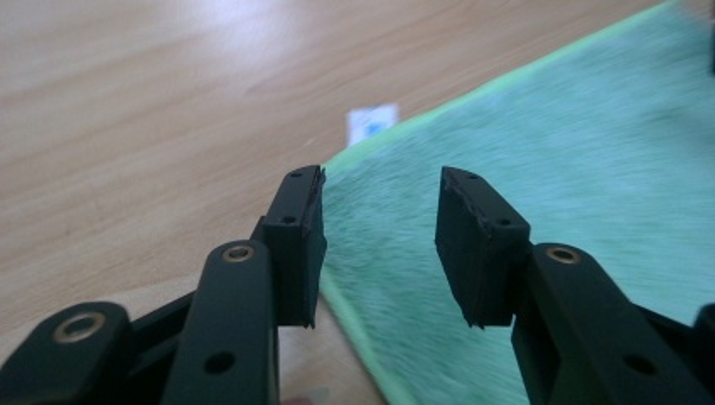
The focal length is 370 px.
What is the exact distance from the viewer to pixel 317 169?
0.103 meters

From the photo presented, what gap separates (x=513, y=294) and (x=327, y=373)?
2.52 inches

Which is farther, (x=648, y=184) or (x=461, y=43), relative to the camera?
(x=461, y=43)

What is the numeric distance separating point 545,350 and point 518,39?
0.171m

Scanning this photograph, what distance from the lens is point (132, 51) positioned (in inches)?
6.61

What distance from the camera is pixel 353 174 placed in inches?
5.70

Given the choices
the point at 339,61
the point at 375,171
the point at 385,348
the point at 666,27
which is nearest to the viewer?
the point at 385,348

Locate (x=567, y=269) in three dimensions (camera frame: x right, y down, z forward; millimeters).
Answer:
(39, 12, 68)

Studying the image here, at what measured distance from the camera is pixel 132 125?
5.87 inches

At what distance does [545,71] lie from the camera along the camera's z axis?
0.179m

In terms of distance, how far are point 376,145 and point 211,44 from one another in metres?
0.095

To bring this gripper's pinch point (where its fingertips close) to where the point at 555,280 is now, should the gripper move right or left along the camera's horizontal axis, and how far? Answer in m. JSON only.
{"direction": "right", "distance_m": 0.030}

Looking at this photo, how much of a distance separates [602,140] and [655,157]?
0.023 metres

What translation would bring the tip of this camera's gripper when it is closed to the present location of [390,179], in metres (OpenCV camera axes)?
(0.008, -0.004, 0.037)

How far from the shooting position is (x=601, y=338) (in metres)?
0.053

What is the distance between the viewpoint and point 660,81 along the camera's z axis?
181 mm

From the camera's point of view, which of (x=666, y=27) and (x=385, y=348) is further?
(x=666, y=27)

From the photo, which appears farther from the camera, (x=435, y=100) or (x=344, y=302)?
(x=435, y=100)

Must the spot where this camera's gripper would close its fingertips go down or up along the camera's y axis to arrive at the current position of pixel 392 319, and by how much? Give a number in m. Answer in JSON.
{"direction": "down", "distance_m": 0.043}

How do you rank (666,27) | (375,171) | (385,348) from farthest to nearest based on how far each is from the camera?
(666,27) > (375,171) > (385,348)

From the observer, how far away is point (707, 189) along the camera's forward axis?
0.153 meters

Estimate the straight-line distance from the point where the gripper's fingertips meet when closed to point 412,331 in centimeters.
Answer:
5.0

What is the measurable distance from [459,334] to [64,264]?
0.134m

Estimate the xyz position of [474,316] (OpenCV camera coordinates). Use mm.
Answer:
(25, 25, 79)

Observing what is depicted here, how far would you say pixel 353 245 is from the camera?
0.132 m

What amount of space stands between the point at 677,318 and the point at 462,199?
0.343 feet

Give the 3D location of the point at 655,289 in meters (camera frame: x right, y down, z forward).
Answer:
(0.107, 0.031, 0.131)
